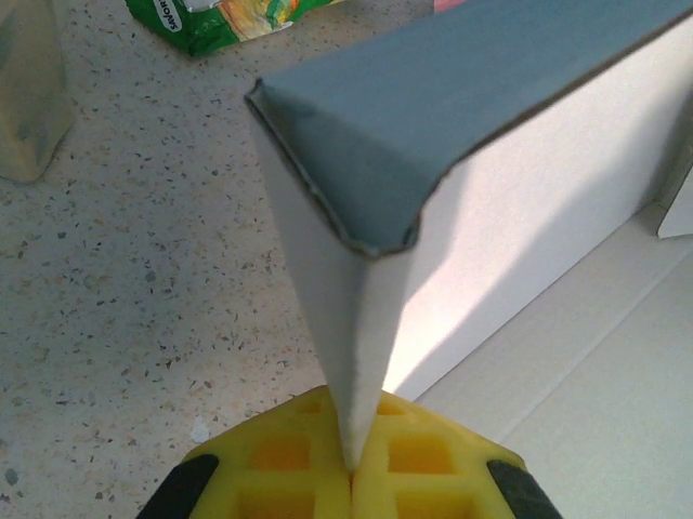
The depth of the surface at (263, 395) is 193 millimetres.
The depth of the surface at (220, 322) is 194 millimetres.
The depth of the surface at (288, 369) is 201 millimetres.
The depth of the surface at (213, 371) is 187 millimetres.
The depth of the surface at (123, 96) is 207 millimetres.
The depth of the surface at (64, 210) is 180 millimetres.
